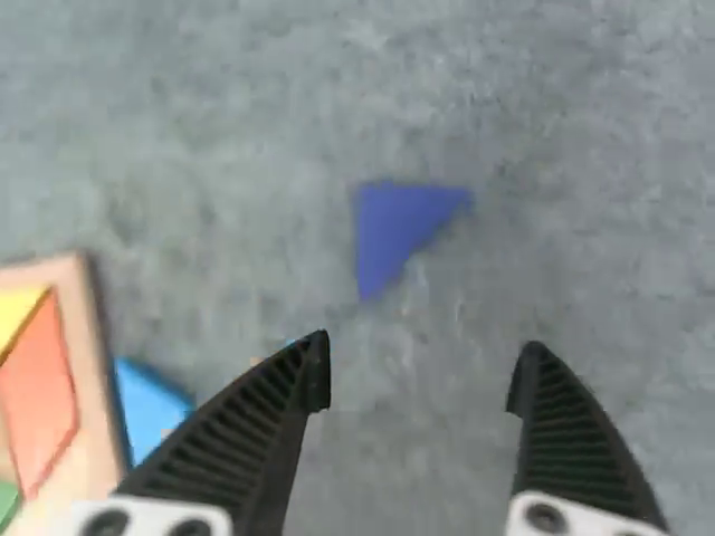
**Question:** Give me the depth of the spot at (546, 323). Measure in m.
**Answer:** approximately 0.219 meters

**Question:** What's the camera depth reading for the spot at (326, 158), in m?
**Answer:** approximately 0.215 meters

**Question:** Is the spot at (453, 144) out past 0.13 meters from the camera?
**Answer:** yes

